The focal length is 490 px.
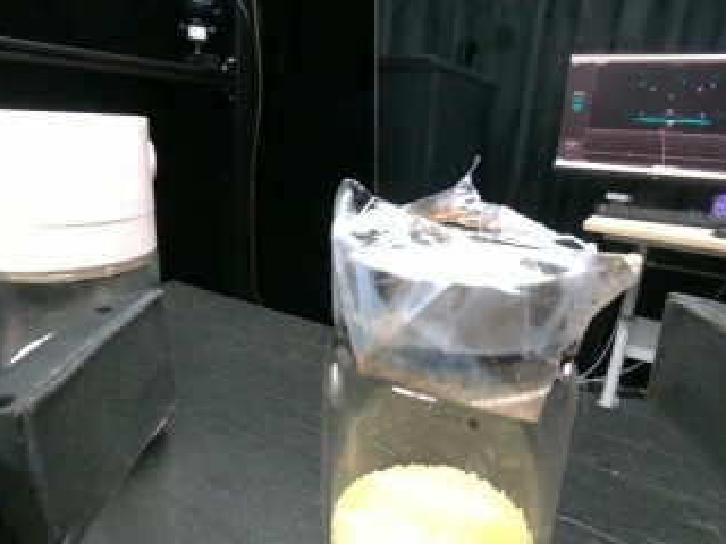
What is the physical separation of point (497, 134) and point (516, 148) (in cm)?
9.4

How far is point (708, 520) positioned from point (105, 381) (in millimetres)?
207

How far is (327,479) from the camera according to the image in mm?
117

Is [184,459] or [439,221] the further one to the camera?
[184,459]

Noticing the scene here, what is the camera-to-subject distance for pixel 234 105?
137.2 cm

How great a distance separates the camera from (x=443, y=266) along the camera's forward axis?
8.7 centimetres

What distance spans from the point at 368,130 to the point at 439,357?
4.335 ft

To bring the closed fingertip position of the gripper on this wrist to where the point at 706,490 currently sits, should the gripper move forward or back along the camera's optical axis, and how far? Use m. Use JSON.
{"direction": "forward", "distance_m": 0.079}

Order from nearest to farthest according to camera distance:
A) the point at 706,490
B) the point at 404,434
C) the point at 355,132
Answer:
the point at 404,434 → the point at 706,490 → the point at 355,132

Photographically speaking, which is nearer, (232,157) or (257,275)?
(232,157)

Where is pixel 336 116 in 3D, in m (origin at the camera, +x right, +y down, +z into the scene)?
(-0.072, -0.431, 1.368)

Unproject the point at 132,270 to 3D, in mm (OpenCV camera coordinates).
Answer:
(-81, 0, 173)

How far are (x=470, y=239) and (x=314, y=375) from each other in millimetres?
185

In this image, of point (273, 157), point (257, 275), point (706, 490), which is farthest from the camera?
point (257, 275)

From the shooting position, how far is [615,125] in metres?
1.519

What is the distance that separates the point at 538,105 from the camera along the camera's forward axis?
1882 mm

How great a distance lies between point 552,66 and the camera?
6.014ft

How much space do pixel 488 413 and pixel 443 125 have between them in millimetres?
1512

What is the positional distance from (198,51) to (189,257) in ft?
1.819

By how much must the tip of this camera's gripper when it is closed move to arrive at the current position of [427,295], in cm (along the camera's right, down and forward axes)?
(0.2, -0.2, -2.6)

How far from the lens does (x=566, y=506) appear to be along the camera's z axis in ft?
0.589

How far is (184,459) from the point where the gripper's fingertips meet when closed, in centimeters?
13.3

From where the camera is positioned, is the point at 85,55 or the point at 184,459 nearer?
the point at 184,459

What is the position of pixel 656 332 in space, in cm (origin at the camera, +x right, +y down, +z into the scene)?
(93.4, 19.1, 155.4)

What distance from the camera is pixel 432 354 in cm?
8.8

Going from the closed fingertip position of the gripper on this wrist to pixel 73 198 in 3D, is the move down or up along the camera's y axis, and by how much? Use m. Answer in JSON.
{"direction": "up", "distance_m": 0.029}

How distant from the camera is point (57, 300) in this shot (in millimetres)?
158
